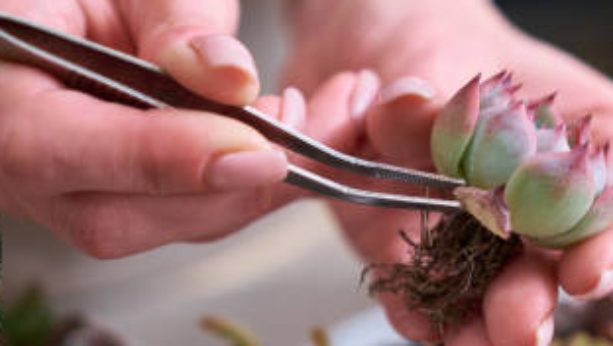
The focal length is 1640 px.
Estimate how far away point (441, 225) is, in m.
0.38
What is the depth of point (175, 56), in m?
0.36
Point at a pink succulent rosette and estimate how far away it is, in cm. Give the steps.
Pixel: (527, 166)
Opposite edges: (443, 111), (612, 221)
Span in pixels = sqrt((612 - 443)^2 + (221 - 111)^2) = 202 px
Real span ≈ 4.4 cm
Depth = focal length * real span / span in pixels = 1640 * 4.4 / 202 = 35.7 cm
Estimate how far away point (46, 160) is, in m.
0.36
